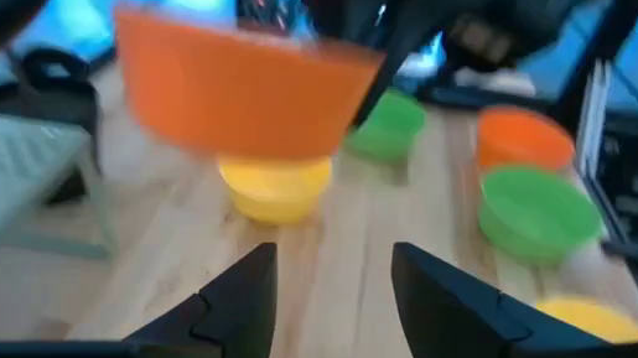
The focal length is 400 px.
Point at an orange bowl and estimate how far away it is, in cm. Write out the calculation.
Position in the image: (523, 139)
Edges: (477, 139), (571, 139)
Apparent span = 571 - 477 = 94 px
Real span ≈ 12.1 cm
Depth = focal length · real span / apparent span = 400 · 12.1 / 94 = 51.5 cm
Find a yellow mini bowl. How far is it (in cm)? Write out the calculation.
Position in the image: (283, 202)
Edges: (231, 191), (324, 190)
Apparent span = √((324 - 231)² + (191 - 190)²) = 93 px
Real span ≈ 9.3 cm
Depth = focal length · real span / apparent span = 400 · 9.3 / 93 = 40.0 cm
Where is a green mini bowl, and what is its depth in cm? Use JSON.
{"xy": [382, 139], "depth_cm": 49.8}
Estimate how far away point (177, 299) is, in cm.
34.8
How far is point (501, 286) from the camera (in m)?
0.39
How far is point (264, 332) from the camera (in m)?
0.09
